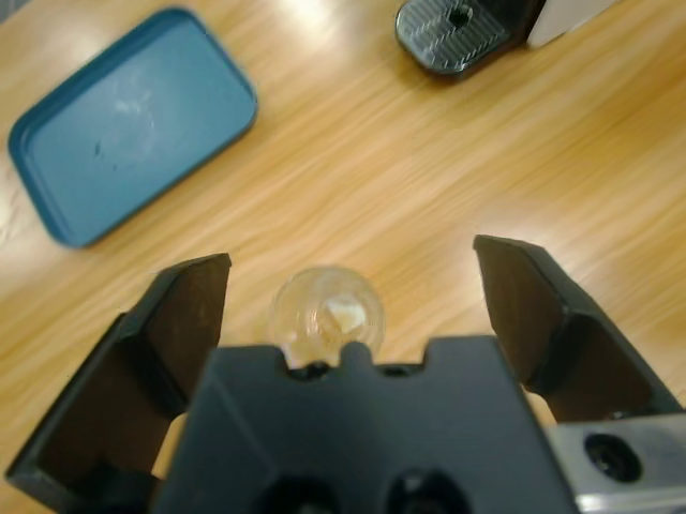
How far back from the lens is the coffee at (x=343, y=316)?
27.3 cm

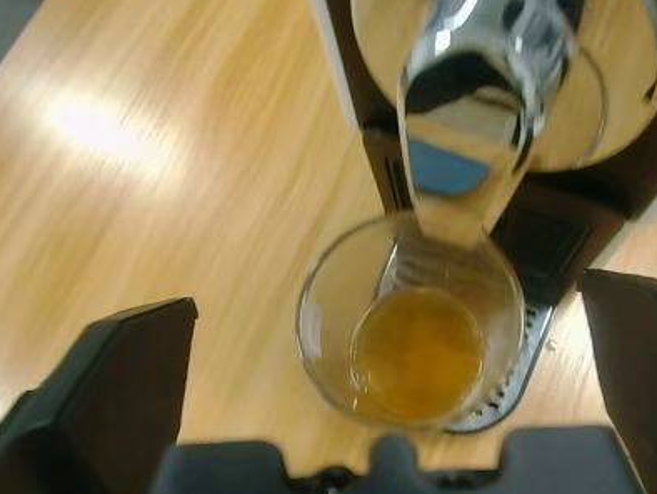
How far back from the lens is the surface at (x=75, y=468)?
7.6 cm

